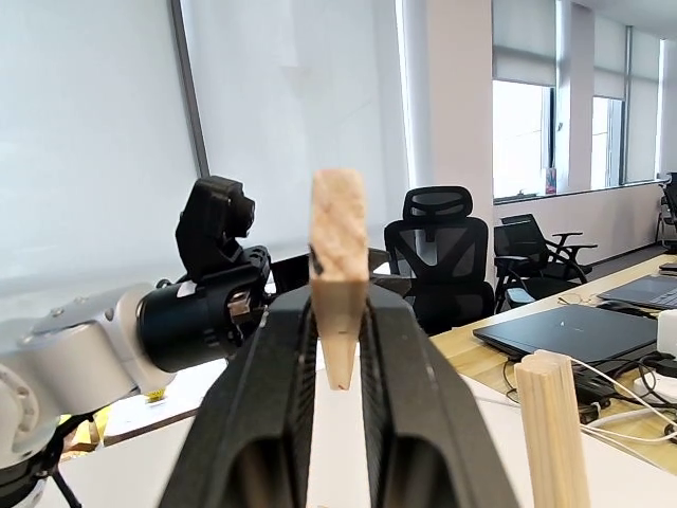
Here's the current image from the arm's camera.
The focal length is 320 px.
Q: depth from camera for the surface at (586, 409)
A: 47.8 cm.
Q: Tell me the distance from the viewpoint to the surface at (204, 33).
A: 136.3 cm.
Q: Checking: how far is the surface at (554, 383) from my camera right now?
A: 18.5 cm.
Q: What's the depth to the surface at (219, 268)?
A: 16.4 cm.
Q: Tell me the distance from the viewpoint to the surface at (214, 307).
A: 16.1 cm.
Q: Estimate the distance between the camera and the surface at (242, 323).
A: 15.9 cm.
